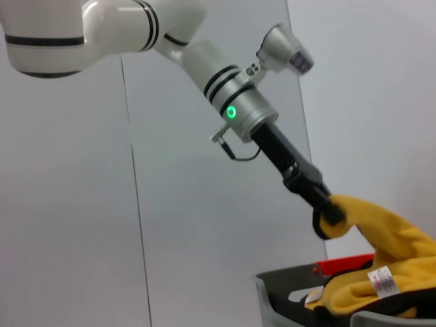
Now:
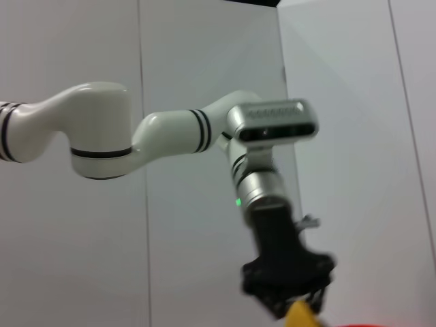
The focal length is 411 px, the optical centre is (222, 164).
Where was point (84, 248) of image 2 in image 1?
[57, 185]
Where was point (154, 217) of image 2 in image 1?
[135, 148]
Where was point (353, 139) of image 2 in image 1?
[360, 42]
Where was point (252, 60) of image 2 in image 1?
out of view
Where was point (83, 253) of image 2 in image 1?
[56, 190]
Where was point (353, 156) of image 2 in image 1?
[359, 63]
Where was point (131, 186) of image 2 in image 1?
[106, 114]
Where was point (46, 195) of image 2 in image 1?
[8, 126]
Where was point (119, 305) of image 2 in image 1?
[102, 244]
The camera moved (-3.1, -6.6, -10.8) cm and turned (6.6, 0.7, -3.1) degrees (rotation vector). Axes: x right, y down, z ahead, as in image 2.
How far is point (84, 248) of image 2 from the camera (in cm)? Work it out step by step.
In image 1: (57, 185)
Lens distortion: small
With the camera's turn undone = (57, 185) rotated by (-6.6, -0.7, 3.1) degrees = (47, 224)
Parallax in x = 47 - 84 = -37 px
Pixels from centre = 47 - 222 = -175 px
Depth = (focal length * move right - pixels from centre * move ahead) / parallax = (411 * (-3.1) - (-175) * (-10.8)) / (-37) = (-1274.1 - 1890) / (-37) = -3164.1 / (-37) = 85.5 cm
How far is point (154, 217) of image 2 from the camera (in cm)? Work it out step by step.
In image 1: (135, 148)
Lens distortion: small
With the camera's turn undone = (135, 148) rotated by (-6.6, -0.7, 3.1) degrees = (129, 191)
Parallax in y = 191 - 217 = -26 px
Pixels from centre = 191 - 164 = 27 px
Depth = (focal length * move down - pixels from centre * move ahead) / parallax = (411 * (-6.6) - 27 * (-10.8)) / (-26) = (-2712.6 - (-291.6)) / (-26) = -2421 / (-26) = 93.1 cm
